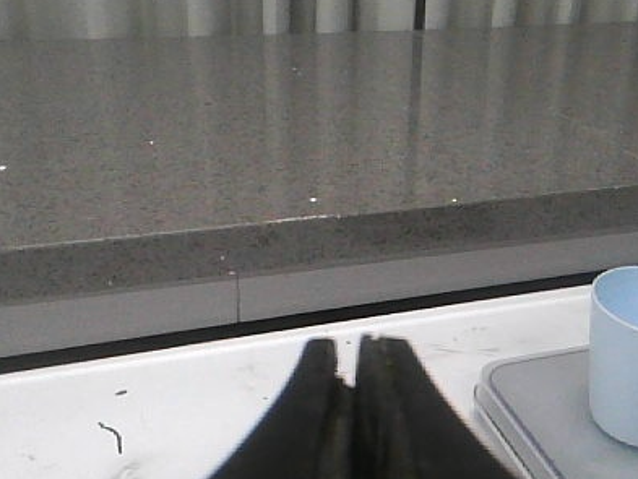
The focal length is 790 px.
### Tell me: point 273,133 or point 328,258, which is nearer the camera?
Point 328,258.

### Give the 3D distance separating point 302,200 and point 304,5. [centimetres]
65 cm.

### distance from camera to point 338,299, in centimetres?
64 cm.

